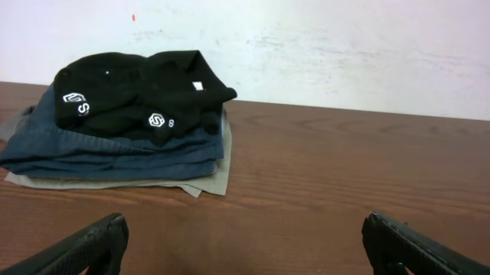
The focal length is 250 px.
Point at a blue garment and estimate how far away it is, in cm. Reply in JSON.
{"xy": [48, 152], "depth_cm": 28.2}
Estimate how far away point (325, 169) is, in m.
0.410
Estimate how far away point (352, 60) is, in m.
0.574
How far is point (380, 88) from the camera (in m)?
0.614
